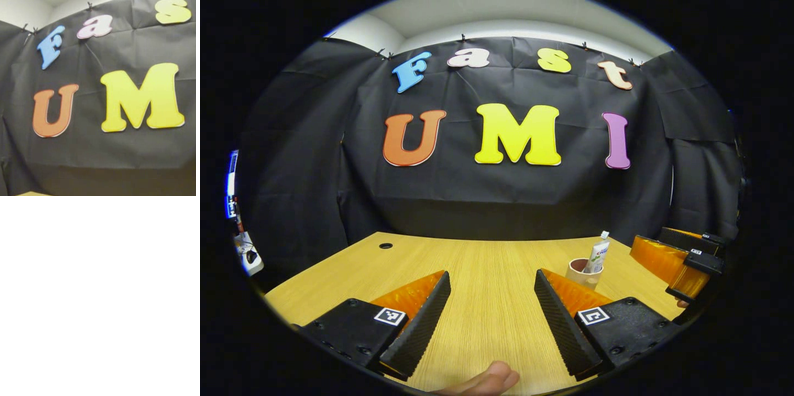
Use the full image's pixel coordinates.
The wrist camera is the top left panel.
(1) Need depth of the point at (x=75, y=93) from the camera. Answer in centimeters. Return JSON.
Solution: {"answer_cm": 94.4}
(2) how far behind the point at (x=185, y=140), depth-wise, is the point at (x=72, y=93)? Answer in centimeters. Return JSON.
Solution: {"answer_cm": 39.0}
(3) the point at (x=127, y=13) or the point at (x=29, y=189) nearer to camera
Return JSON.
Solution: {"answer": "point at (x=29, y=189)"}
(4) What's the camera depth reading for the point at (x=129, y=37)? Answer in centimeters. Return JSON.
Solution: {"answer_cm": 93.0}
(5) Estimate the real-world distance between the point at (x=131, y=11) and the point at (x=75, y=93). Answer in centimeters. Return JSON.
Solution: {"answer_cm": 69.3}
(6) The point at (x=131, y=11) is less than 210 centimetres from camera, true? Return JSON.
Solution: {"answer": true}
